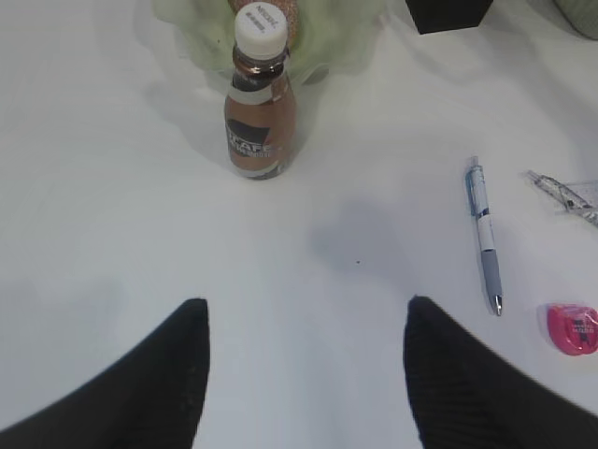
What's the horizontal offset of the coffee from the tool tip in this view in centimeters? 3.2 centimeters to the left
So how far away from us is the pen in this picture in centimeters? About 40.8 centimeters
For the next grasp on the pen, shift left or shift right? Right
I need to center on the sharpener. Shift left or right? Right
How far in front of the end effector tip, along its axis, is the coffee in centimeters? About 22.5 centimeters
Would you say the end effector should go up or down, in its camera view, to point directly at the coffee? Up
